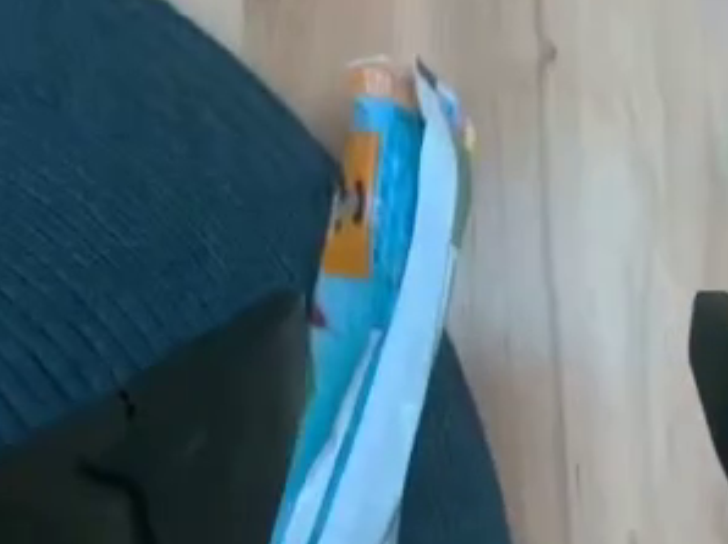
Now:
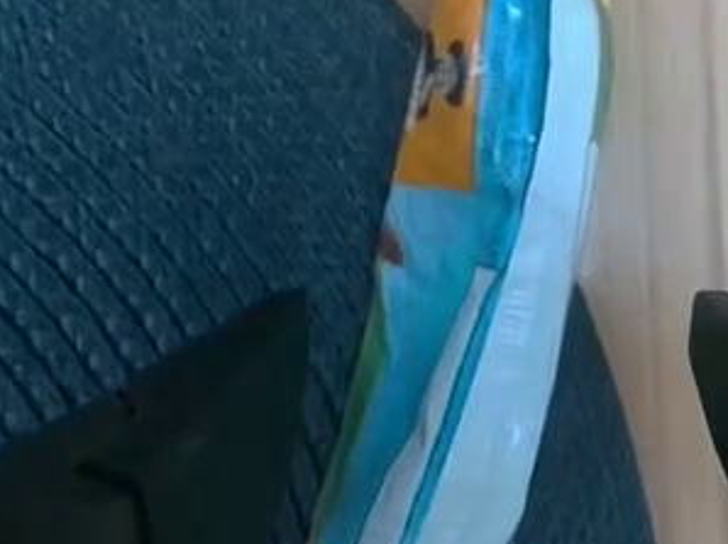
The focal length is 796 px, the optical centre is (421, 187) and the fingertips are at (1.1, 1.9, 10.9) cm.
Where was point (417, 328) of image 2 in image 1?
[333, 370]
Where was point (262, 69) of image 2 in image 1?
[230, 194]
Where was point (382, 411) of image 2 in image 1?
[310, 426]
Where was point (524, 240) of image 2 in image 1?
[401, 309]
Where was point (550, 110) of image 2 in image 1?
[418, 228]
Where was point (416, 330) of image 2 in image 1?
[332, 372]
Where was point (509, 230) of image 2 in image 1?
[390, 304]
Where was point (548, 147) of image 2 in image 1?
[415, 252]
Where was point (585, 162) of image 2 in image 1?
[446, 258]
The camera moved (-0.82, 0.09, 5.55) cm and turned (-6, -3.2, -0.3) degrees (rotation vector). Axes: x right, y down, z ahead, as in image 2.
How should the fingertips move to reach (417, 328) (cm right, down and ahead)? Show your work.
Same point in image 1: (333, 370)
Lens distortion: small
Corrected for the turn = (333, 370) rotated by (6, 3.2, 0.3) degrees = (378, 283)
Shift in y = 283 - 328 = -45 px
Pixels from centre = 283 - 187 = 96 px
Depth = (focal length * move down - pixels from centre * move ahead) / shift = (796 * 0.09 - 96 * 5.55) / (-45) = (71.64 - 532.8) / (-45) = -461.16 / (-45) = 10.2 cm
Right of the camera = (x - centre x) * depth / focal length = (417 - 421) * 10.2 / 796 = -0.1 cm
Down from the camera = (y - centre y) * depth / focal length = (328 - 187) * 10.2 / 796 = 1.8 cm
Offset = (right, down, depth) - fingertips = (-0.1, 1.8, 10.2) - (1.1, 1.9, 10.9) = (-1.2, -0.1, -0.7) cm
Is that point where the fingertips would close? yes
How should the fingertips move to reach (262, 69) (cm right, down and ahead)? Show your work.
Same point in image 1: (230, 194)
Lens distortion: small
Corrected for the turn = (230, 194) rotated by (6, 3.2, 0.3) degrees = (276, 110)
Shift in y = 110 - 69 = 41 px
Pixels from centre = 110 - 187 = -77 px
Depth = (focal length * move down - pixels from centre * move ahead) / shift = (796 * 0.09 - (-77) * 5.55) / 41 = (71.64 - (-427.35)) / 41 = 498.99 / 41 = 12.2 cm
Right of the camera = (x - centre x) * depth / focal length = (262 - 421) * 12.2 / 796 = -2.4 cm
Down from the camera = (y - centre y) * depth / focal length = (69 - 187) * 12.2 / 796 = -1.8 cm
Offset = (right, down, depth) - fingertips = (-2.4, -1.8, 12.2) - (1.1, 1.9, 10.9) = (-3.5, -3.7, 1.3) cm
Is that point where the fingertips would close? no
